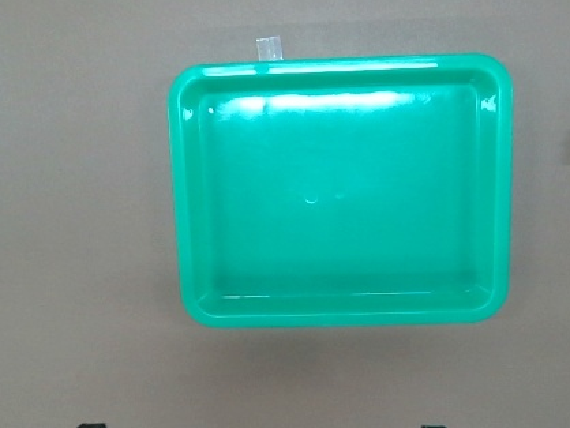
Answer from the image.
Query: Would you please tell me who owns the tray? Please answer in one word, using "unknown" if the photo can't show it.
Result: Unknown
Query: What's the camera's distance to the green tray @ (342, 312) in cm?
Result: 53.6 centimetres
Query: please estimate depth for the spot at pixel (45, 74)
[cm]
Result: 55.5 centimetres
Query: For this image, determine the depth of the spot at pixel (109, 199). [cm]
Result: 56.6 centimetres
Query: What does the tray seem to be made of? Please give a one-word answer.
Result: Plastic
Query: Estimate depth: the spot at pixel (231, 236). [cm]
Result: 56.0 centimetres
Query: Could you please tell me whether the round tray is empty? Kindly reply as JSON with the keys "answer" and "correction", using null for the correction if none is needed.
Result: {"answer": "Yes, it looks empty.", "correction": "The tray is rectangular with rounded corners, not round."}
